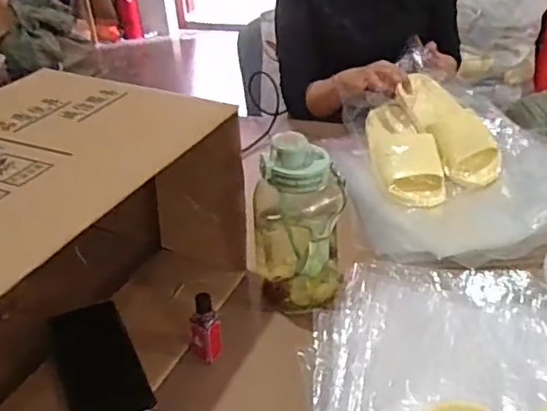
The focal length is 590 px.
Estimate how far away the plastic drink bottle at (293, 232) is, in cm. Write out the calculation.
Opposite edges: (300, 132), (286, 312)
Actual span parallel to the image plane ≈ 21.7 cm
Span in the image = √((300 − 286)² + (312 − 132)²) = 181 px
Depth = focal length × actual span ÷ span in the image = 590 × 21.7 ÷ 181 = 70.7 cm
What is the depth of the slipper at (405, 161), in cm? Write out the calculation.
Opposite edges: (386, 104), (414, 207)
Actual span parallel to the image plane ≈ 18.0 cm
Span in the image = √((414 − 386)² + (207 − 104)²) = 107 px
Depth = focal length × actual span ÷ span in the image = 590 × 18.0 ÷ 107 = 99.3 cm
